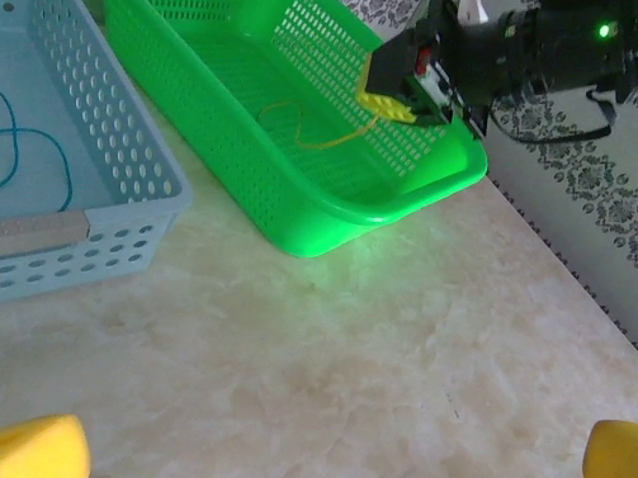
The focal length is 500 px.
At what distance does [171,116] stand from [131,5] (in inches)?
3.51

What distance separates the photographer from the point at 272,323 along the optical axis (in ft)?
1.20

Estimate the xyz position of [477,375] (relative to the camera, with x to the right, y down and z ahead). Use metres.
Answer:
(0.138, 0.120, 0.426)

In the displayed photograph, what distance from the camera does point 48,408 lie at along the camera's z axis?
10.41 inches

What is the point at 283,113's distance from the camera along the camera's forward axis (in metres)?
0.55

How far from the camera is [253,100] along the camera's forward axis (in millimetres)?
535

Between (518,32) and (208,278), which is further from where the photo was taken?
(208,278)

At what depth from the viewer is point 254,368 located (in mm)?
335

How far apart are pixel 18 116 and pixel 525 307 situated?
500mm

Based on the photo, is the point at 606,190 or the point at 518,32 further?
the point at 606,190

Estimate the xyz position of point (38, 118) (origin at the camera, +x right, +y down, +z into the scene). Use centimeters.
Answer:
(-21.4, -9.2, 38.7)

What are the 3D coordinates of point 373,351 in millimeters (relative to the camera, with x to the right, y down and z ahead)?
(43, 90, 392)

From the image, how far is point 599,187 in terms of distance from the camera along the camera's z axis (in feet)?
2.15

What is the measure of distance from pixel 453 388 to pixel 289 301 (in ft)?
0.51

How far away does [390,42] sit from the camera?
37.7 cm

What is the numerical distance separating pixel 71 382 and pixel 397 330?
25.0 cm

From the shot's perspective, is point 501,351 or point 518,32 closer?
point 518,32

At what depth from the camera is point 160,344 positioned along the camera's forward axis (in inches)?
12.47

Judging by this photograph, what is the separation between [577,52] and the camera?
0.979ft

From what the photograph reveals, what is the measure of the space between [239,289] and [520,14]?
10.61 inches

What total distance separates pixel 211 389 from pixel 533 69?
0.946 feet

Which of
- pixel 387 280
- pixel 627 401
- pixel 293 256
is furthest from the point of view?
pixel 627 401

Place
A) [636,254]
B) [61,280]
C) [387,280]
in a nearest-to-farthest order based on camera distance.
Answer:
[61,280], [387,280], [636,254]
